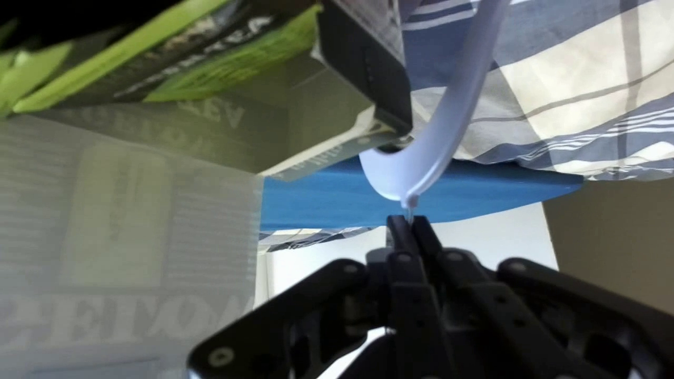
As the crow flies, the surface at (602, 262) to the surface at (497, 85) is 155.8 cm.
From the viewpoint of this photo, the surface at (494, 117) is 35.5 cm away.
The surface at (636, 155) lies at roughly 50.6 cm from the camera.
The camera depth at the surface at (290, 262) is 126.5 cm.
